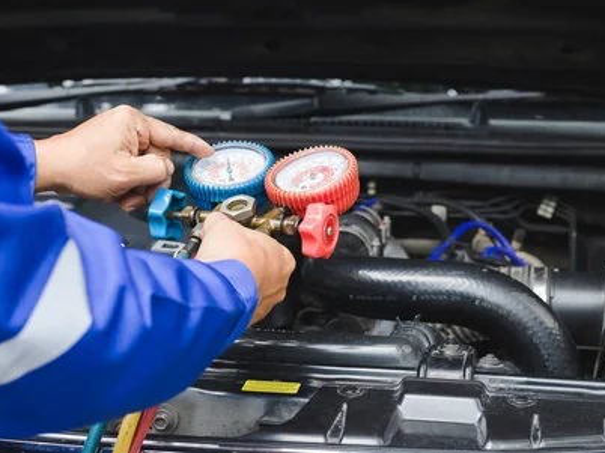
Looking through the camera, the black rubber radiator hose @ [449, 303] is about 4.7 feet away.
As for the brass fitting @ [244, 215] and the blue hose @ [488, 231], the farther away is the blue hose.
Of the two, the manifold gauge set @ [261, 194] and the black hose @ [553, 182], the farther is the black hose.
